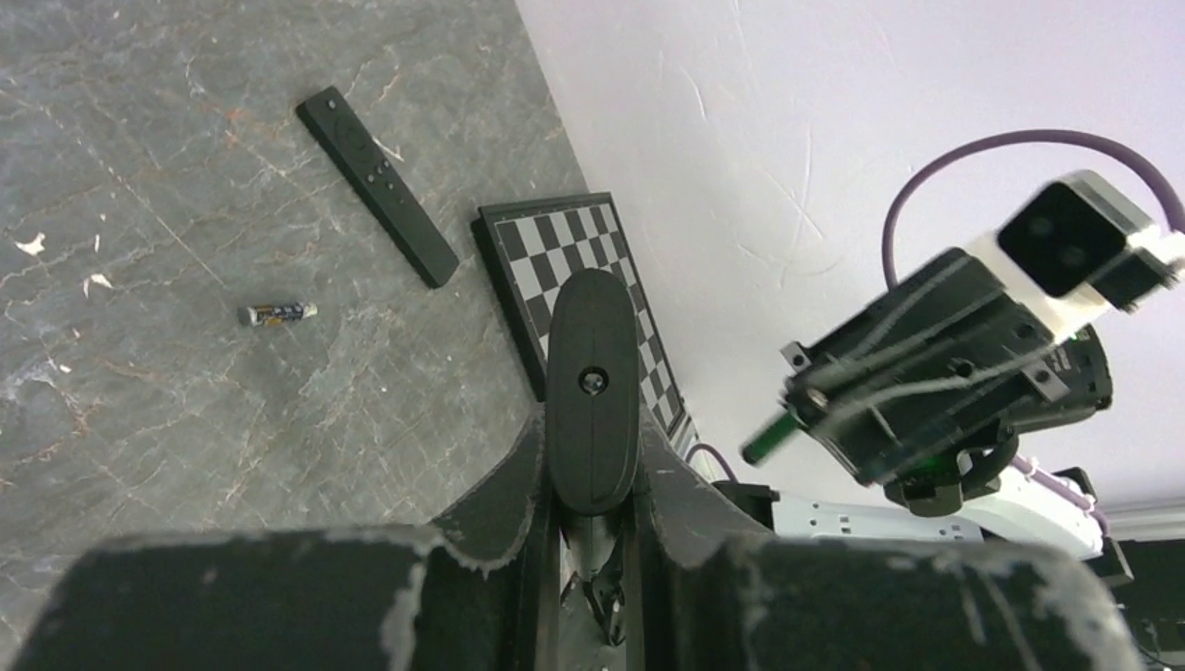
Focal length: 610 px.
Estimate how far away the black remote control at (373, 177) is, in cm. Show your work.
True size: about 14.7 cm
Edges: (313, 97), (448, 277)
Size in the image = sqrt((448 - 313)^2 + (277 - 97)^2) = 225 px
Depth = focal length * true size / size in the image = 610 * 14.7 / 225 = 39.9 cm
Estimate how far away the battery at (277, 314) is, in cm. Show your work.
True size: about 4.0 cm
Edges: (241, 316), (316, 312)
Size in the image = sqrt((316 - 241)^2 + (316 - 312)^2) = 75 px
Depth = focal length * true size / size in the image = 610 * 4.0 / 75 = 32.5 cm
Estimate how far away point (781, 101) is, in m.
0.713
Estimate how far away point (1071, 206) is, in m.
0.257
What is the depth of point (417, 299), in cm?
43.8
